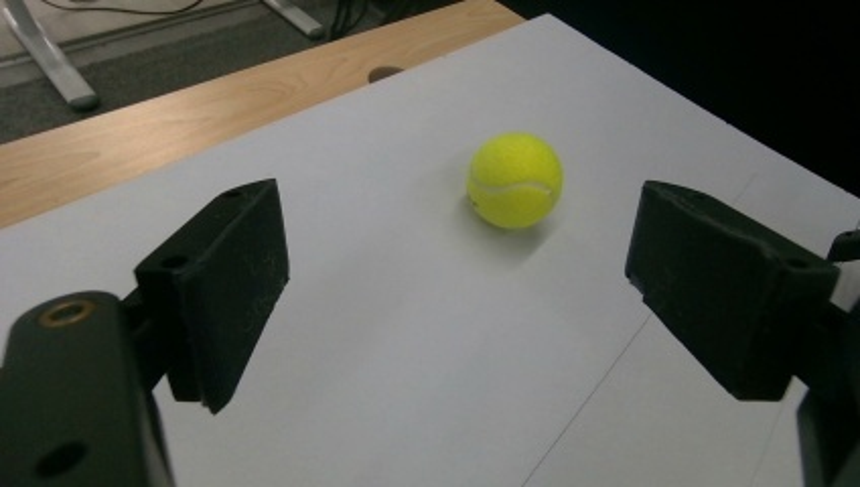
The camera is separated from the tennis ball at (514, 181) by 278 millimetres.
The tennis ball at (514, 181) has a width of 62 millimetres.
